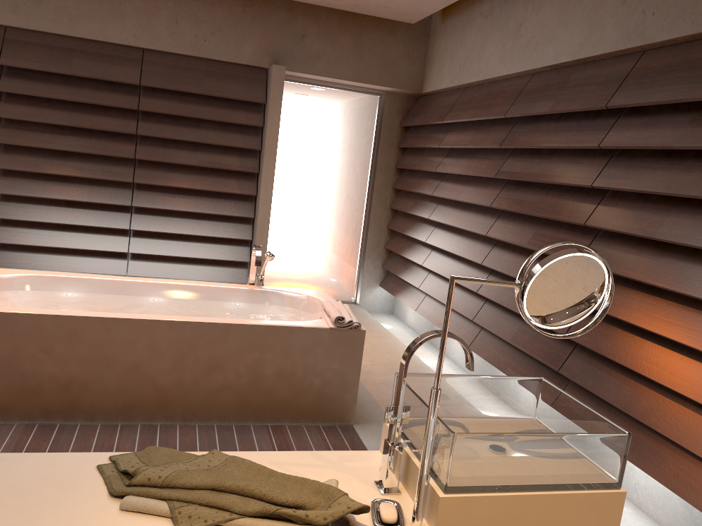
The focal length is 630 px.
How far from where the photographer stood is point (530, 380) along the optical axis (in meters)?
1.60

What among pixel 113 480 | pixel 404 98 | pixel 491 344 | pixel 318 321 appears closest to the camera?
pixel 113 480

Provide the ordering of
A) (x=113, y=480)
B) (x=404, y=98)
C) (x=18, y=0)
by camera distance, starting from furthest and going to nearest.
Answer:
(x=404, y=98)
(x=18, y=0)
(x=113, y=480)

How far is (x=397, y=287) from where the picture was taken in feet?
18.5

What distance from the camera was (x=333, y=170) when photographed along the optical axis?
574cm

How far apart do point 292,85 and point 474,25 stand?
1.70 m

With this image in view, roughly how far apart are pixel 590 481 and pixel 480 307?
2869 mm

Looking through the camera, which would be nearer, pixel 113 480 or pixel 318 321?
pixel 113 480

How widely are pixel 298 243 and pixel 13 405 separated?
10.8 feet

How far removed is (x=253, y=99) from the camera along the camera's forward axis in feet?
16.7

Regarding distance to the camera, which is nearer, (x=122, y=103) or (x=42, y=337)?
(x=42, y=337)

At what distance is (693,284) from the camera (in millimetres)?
2433

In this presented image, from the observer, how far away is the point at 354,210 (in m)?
5.85

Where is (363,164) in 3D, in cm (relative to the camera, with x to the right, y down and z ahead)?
(11, -91, 580)

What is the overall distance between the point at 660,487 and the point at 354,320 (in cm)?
154

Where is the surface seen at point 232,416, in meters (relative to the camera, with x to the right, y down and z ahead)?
(-0.57, 0.73, 3.00)

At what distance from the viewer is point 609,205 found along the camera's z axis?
2993mm

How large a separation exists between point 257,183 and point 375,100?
137 cm

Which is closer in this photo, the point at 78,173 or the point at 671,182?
the point at 671,182

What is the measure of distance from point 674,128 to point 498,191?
148cm

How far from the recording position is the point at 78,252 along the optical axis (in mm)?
5029

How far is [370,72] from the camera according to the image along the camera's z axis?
5375 millimetres

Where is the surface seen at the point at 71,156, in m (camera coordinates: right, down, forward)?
(-2.18, -0.83, 4.89)
